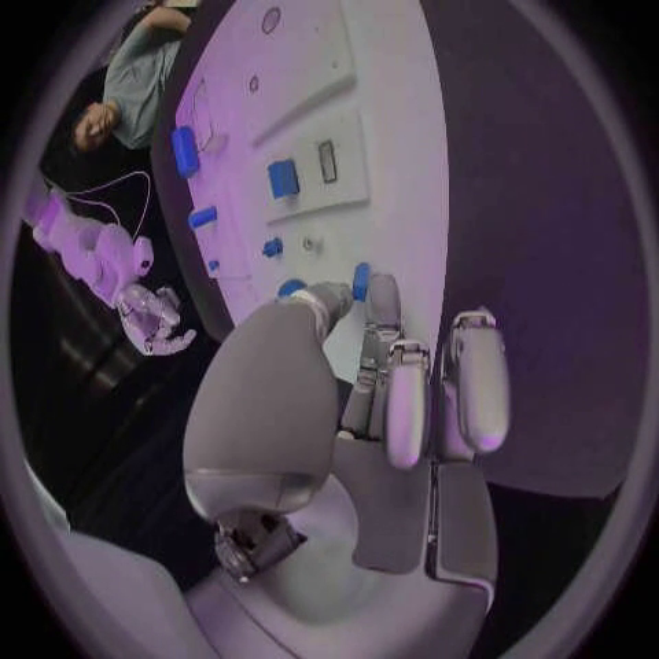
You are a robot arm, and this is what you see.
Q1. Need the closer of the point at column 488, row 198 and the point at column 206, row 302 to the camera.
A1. The point at column 488, row 198.

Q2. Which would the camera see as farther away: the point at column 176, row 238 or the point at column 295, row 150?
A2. My answer is the point at column 176, row 238.

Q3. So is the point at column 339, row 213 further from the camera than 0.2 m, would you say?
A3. no

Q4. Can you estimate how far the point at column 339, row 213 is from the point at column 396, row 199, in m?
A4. It's about 0.047 m.

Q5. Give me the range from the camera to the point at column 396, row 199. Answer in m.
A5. Approximately 0.112 m.

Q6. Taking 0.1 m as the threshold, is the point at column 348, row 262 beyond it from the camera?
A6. yes

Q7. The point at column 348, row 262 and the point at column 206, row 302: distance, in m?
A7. roughly 0.513 m

